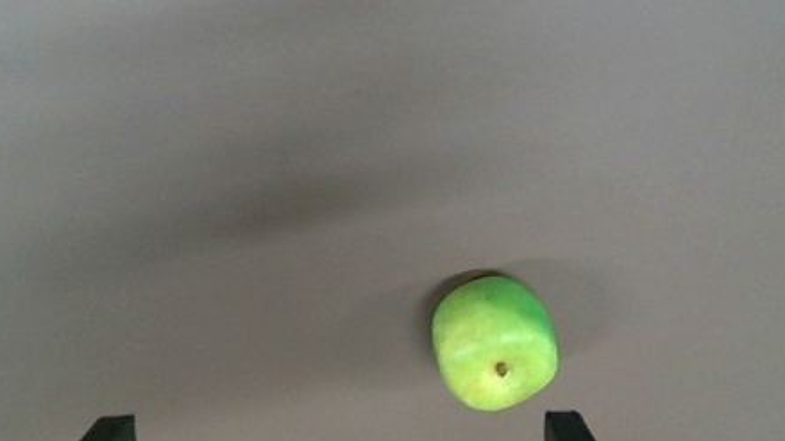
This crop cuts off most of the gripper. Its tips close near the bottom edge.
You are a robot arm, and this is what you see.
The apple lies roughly 0.268 m from the fingertips.
